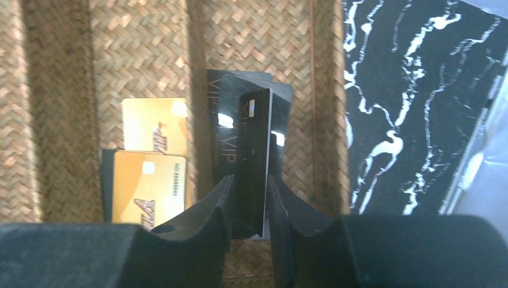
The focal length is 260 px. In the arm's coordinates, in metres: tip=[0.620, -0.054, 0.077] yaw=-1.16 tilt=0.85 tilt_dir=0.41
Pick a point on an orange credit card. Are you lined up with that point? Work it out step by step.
Orange credit card: at (148, 173)
Where the gripper would land if it went straight down: (250, 175)
Error right in the image ≈ -0.075 m
Error up in the image ≈ -0.002 m
Image right, in the arm's axes = (cos(yaw), sin(yaw)) = (cos(-1.16), sin(-1.16)) = (0.399, -0.917)
Image up, in the arm's axes = (-sin(yaw), cos(yaw)) = (0.917, 0.399)
Move = error right × image right + error up × image up = -0.075 × (0.399, -0.917) + (-0.002) × (0.917, 0.399) = (-0.032, 0.068) m
New position = tip + move = (0.620, -0.054) + (-0.032, 0.068) = (0.588, 0.014) m
Distance to move = √((-0.032)² + 0.068²) = 0.075 m
Lined up (within 0.02 m)? 0.075 ≥ 0.02, so no
